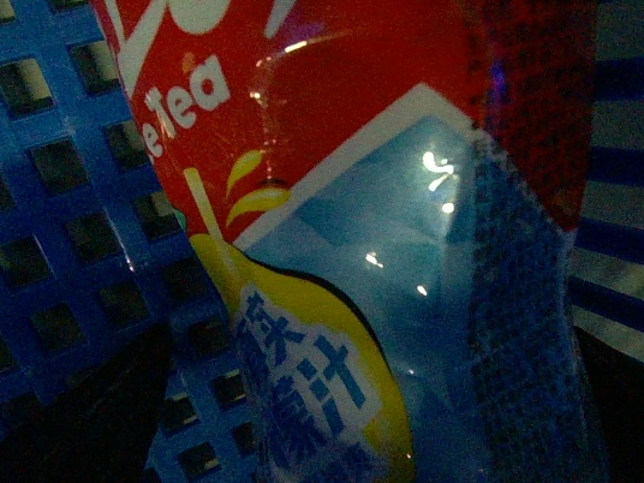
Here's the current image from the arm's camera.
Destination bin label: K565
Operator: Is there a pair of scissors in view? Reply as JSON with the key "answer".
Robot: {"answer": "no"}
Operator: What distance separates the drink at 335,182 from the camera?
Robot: Around 5.6 cm.
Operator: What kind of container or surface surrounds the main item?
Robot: A blue plastic basket with square holes
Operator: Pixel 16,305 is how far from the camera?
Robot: Maybe 9.3 cm.
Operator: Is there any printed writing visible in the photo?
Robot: Yes, there is.
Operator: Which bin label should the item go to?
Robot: The item should go to the bin labelled K565.
